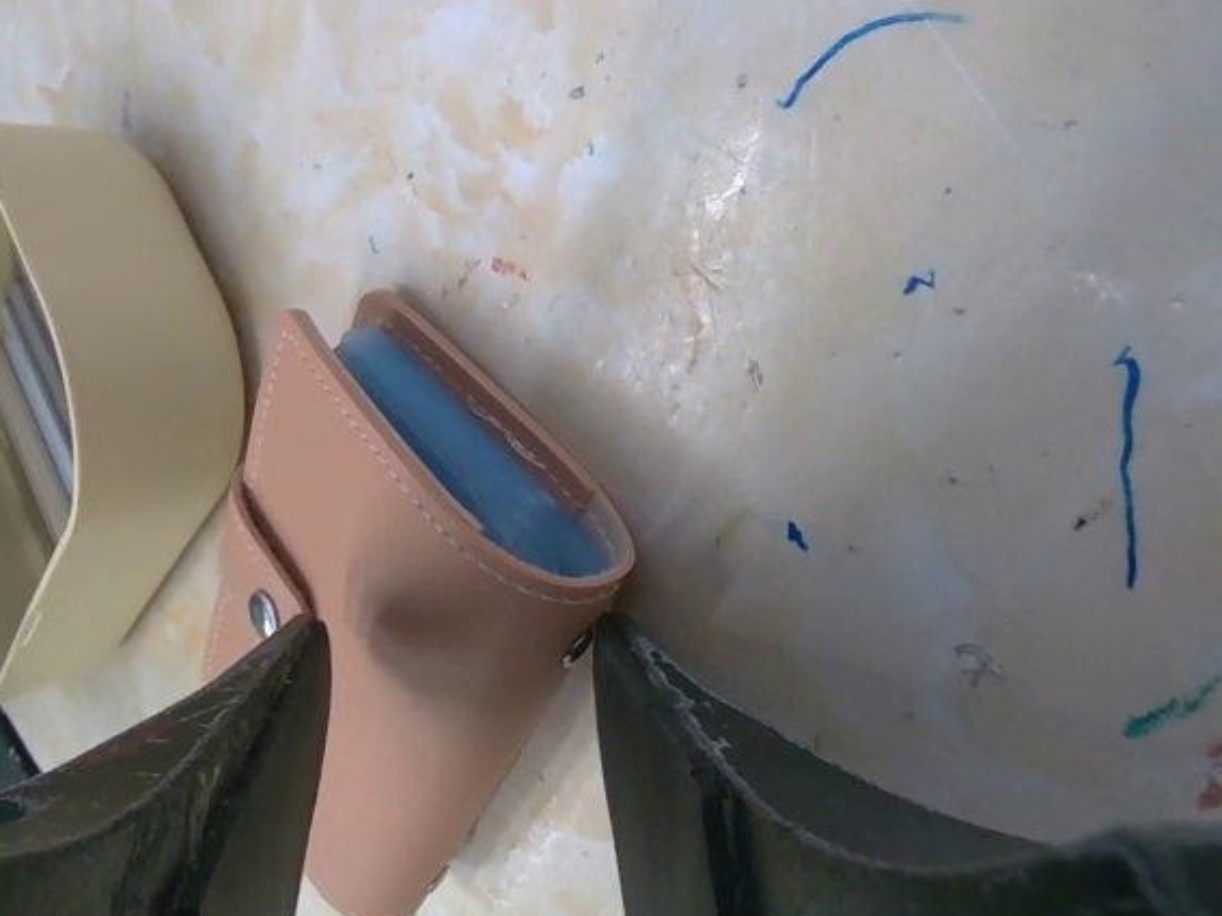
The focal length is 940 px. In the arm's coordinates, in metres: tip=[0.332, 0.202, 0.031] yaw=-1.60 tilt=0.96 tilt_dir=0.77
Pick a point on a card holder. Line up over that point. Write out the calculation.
Card holder: at (356, 546)
Going straight down, the gripper lands at: (462, 632)
Error right in the picture ≈ -0.013 m
Error up in the picture ≈ 0.014 m
Picture right, in the arm's axes = (cos(yaw), sin(yaw)) = (cos(-1.60), sin(-1.60)) = (-0.029, -1.000)
Picture up, in the arm's axes = (-sin(yaw), cos(yaw)) = (1.000, -0.029)
Move = error right × picture right + error up × picture up = -0.013 × (-0.029, -1.000) + 0.014 × (1.000, -0.029) = (0.014, 0.013) m
Goal = tip + move = (0.332, 0.202) + (0.014, 0.013) = (0.346, 0.215) m
Distance to move = √(0.014² + 0.013²) = 0.019 m
Lined up to begin with (within 0.02 m)? 0.019 < 0.02, so yes
